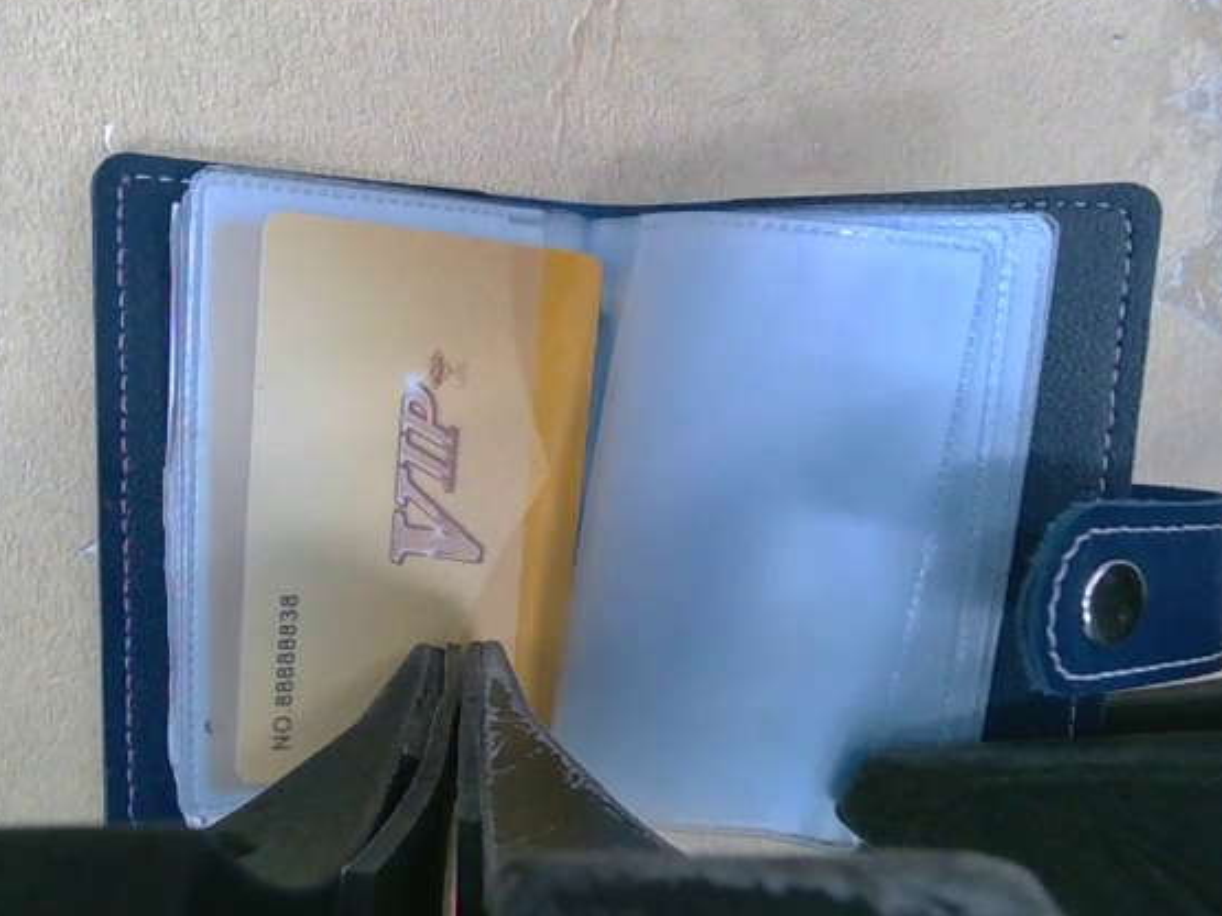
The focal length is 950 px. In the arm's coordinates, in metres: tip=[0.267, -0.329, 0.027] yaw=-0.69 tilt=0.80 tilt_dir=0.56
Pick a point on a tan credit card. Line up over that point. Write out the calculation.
Tan credit card: pixel (423, 324)
Going straight down, the gripper lands at: (440, 643)
Gap right in the image: about -0.006 m
Gap up in the image: about 0.052 m
Image right, in the arm's axes = (cos(yaw), sin(yaw)) = (cos(-0.69), sin(-0.69)) = (0.771, -0.637)
Image up, in the arm's axes = (-sin(yaw), cos(yaw)) = (0.637, 0.771)
Move = gap right * image right + gap up * image up = -0.006 * (0.771, -0.637) + 0.052 * (0.637, 0.771) = (0.028, 0.044) m
Goal = tip + move = (0.267, -0.329) + (0.028, 0.044) = (0.295, -0.285) m
Distance to move = sqrt(0.028^2 + 0.044^2) = 0.052 m
Lined up before moving (within 0.02 m)? 0.052 >= 0.02, so no
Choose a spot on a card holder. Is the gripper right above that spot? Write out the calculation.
Card holder: pixel (1090, 225)
Going straight down, the gripper lands at: (440, 643)
Gap right in the image: about 0.072 m
Gap up in the image: about 0.063 m
Image right, in the arm's axes = (cos(yaw), sin(yaw)) = (cos(-0.69), sin(-0.69)) = (0.771, -0.637)
Image up, in the arm's axes = (-sin(yaw), cos(yaw)) = (0.637, 0.771)
Move = gap right * image right + gap up * image up = 0.072 * (0.771, -0.637) + 0.063 * (0.637, 0.771) = (0.096, 0.003) m
Goal = tip + move = (0.267, -0.329) + (0.096, 0.003) = (0.363, -0.326) m
Distance to move = sqrt(0.096^2 + 0.003^2) = 0.096 m
Lined up (within 0.02 m)? 0.096 >= 0.02, so no
